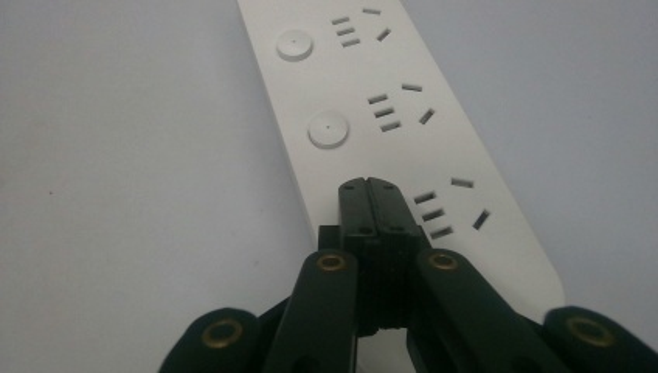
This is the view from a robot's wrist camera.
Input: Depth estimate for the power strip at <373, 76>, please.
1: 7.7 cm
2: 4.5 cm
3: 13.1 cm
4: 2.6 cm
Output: 3
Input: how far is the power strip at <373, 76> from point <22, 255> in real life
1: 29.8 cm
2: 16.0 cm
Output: 2
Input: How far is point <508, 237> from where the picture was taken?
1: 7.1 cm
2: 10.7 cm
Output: 2
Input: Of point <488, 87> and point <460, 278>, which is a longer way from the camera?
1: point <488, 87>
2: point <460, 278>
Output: 1
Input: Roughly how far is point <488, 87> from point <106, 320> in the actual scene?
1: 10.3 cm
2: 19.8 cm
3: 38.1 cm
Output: 2
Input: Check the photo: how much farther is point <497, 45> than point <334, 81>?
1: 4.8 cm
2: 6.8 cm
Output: 1
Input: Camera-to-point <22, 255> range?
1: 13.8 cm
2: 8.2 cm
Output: 1
